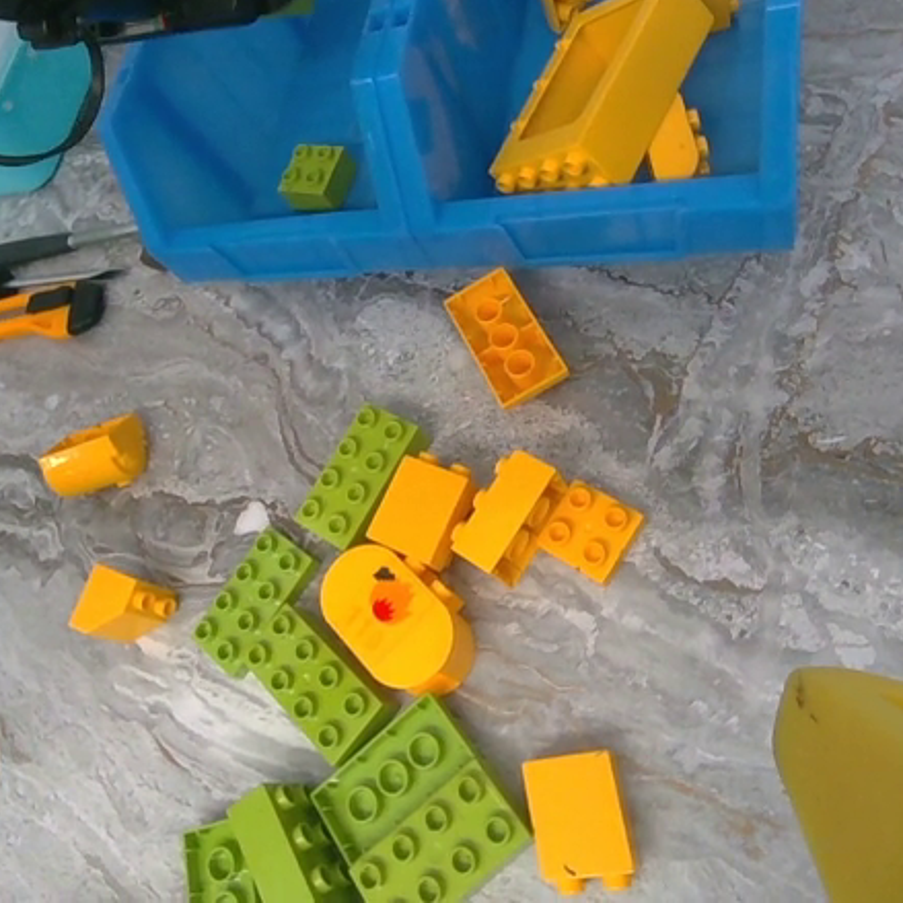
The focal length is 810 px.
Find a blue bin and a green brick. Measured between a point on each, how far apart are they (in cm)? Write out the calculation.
Blue bin: at (416, 60), depth ≈ 33.1 cm
Green brick: at (338, 511), depth ≈ 35.6 cm
Difference in the image plane ≈ 19.2 cm
Depth difference = 35.6 - 33.1 = 2.5 cm
Straight-line distance = √(difference in the image plane² + depth difference²) = √(19.2² + 2.5²) = 19.4 cm
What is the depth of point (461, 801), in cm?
28.5
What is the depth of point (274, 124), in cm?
49.8
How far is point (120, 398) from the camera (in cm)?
47.1
